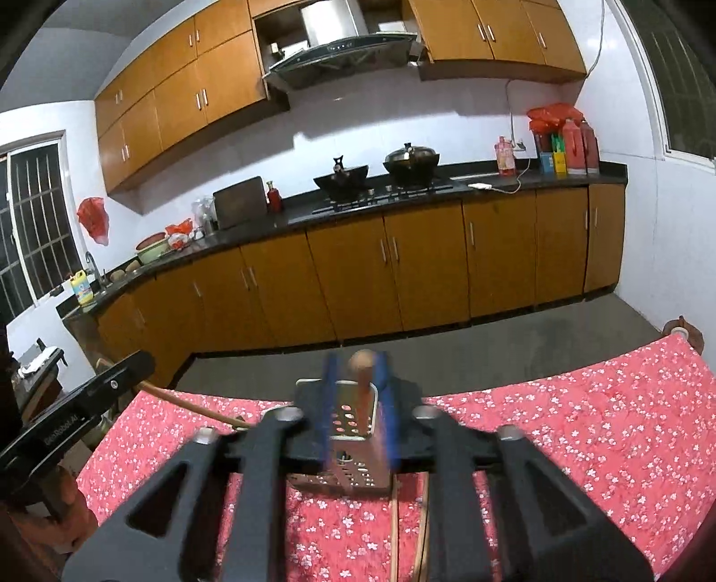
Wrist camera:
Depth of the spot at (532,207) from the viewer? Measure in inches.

45.2 inches.

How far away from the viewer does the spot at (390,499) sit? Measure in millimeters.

248 millimeters.

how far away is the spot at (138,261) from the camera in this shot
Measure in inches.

71.0 inches.

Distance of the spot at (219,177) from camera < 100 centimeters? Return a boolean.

False

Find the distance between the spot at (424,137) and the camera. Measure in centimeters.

156.8 centimeters.

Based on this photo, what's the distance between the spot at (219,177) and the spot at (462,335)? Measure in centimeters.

199.6 centimeters.

